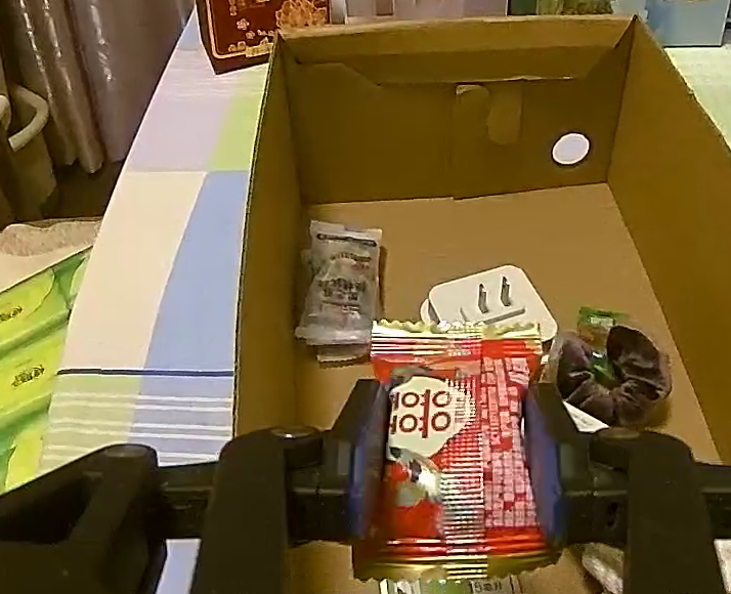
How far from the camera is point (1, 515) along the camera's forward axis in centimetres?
8.2

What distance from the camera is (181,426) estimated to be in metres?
0.392

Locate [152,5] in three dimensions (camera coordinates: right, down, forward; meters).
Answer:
(-0.482, -0.622, 1.544)

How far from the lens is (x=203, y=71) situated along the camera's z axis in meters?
0.623

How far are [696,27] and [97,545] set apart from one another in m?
0.665

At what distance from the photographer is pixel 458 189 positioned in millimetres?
490

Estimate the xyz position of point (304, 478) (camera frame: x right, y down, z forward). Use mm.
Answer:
(-9, 27, 111)

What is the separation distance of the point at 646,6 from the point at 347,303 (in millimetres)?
389

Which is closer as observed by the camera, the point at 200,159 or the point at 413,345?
the point at 413,345

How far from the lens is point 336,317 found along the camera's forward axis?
0.403m

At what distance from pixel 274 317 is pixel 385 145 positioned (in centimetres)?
16.6

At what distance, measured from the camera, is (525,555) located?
0.449ft

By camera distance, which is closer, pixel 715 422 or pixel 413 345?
pixel 413 345

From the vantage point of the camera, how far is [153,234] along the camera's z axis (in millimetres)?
492

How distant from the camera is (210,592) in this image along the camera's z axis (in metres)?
0.070

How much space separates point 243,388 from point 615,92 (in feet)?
1.013

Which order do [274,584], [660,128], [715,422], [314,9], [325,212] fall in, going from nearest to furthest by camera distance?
[274,584], [715,422], [660,128], [325,212], [314,9]

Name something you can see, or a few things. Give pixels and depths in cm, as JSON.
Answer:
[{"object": "dark hair scrunchie", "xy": [618, 374], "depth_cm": 35.3}, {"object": "open brown cardboard box", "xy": [695, 149], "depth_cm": 34.7}, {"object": "red foil snack packet", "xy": [457, 453], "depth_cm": 14.8}]
